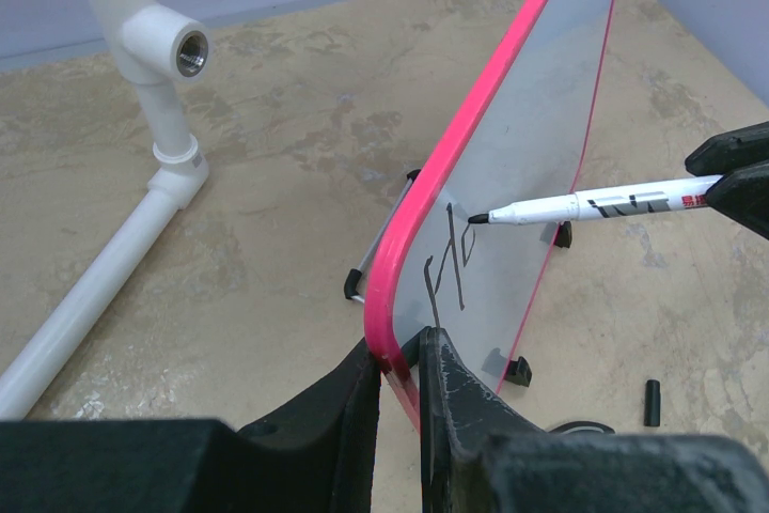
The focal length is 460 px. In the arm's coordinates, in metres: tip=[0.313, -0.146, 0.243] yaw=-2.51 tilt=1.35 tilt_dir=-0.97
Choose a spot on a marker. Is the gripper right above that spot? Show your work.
Marker: pixel (672, 195)
Where the gripper would land: (407, 335)
Gap right in the image ≈ 0.079 m
Gap up in the image ≈ 0.038 m
Image right, in the arm's axes = (cos(yaw), sin(yaw)) = (cos(-2.51), sin(-2.51)) = (-0.807, -0.590)
Image up, in the arm's axes = (-sin(yaw), cos(yaw)) = (0.590, -0.807)
Move = gap right * image right + gap up * image up = 0.079 * (-0.807, -0.590) + 0.038 * (0.590, -0.807) = (-0.041, -0.077) m
Target = tip + move = (0.313, -0.146) + (-0.041, -0.077) = (0.272, -0.223) m
Length of the move = sqrt((-0.041)^2 + (-0.077)^2) = 0.087 m
Lined up (within 0.02 m)? 0.087 >= 0.02, so no
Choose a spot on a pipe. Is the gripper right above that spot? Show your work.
Pipe: pixel (159, 43)
Where the gripper would land: (407, 335)
Gap right in the image ≈ -0.140 m
Gap up in the image ≈ 0.181 m
Image right, in the arm's axes = (cos(yaw), sin(yaw)) = (cos(-2.51), sin(-2.51)) = (-0.807, -0.590)
Image up, in the arm's axes = (-sin(yaw), cos(yaw)) = (0.590, -0.807)
Move = gap right * image right + gap up * image up = -0.140 * (-0.807, -0.590) + 0.181 * (0.590, -0.807) = (0.220, -0.063) m
Target = tip + move = (0.313, -0.146) + (0.220, -0.063) = (0.533, -0.209) m
Length of the move = sqrt(0.220^2 + (-0.063)^2) = 0.229 m
Lined up (within 0.02 m)? 0.229 >= 0.02, so no
